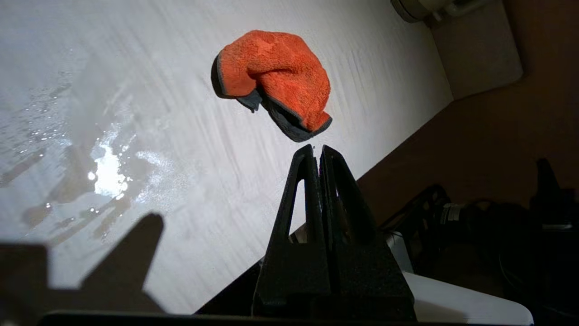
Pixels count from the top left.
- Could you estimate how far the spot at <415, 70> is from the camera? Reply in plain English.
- Measured from the camera, the spot at <415, 70> is 26.8 inches away.
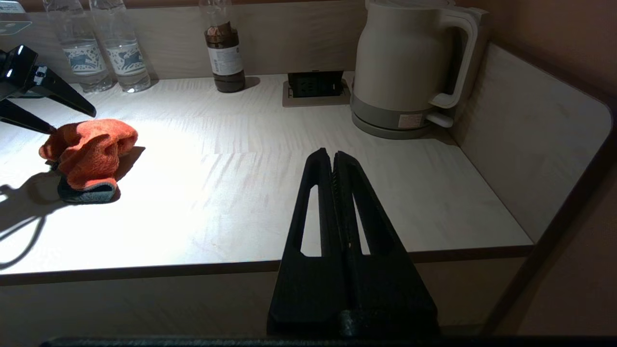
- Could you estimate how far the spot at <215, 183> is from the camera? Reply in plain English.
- Measured from the camera, the spot at <215, 183> is 16.6 inches away.
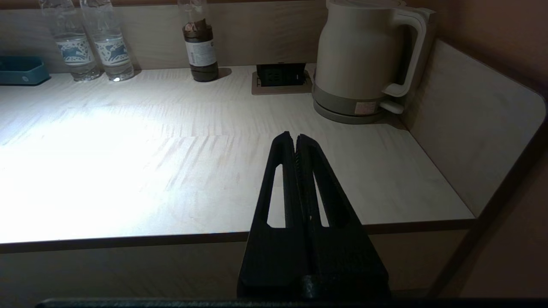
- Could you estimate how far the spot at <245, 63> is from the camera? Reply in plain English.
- Measured from the camera, the spot at <245, 63> is 28.7 inches away.
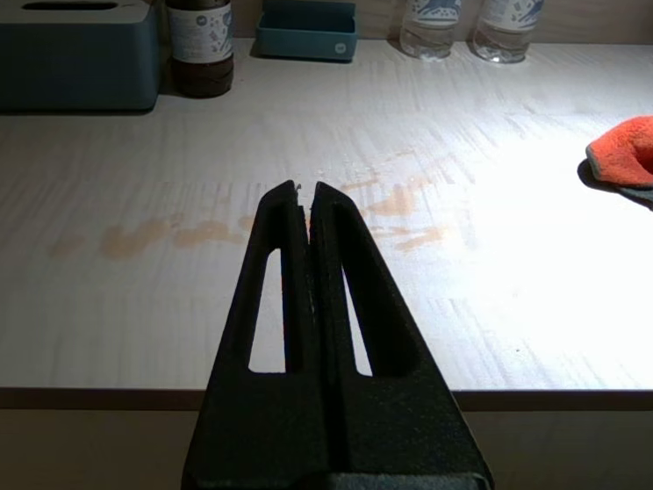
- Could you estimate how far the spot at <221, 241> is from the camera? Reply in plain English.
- Measured from the camera, the spot at <221, 241> is 15.9 inches away.
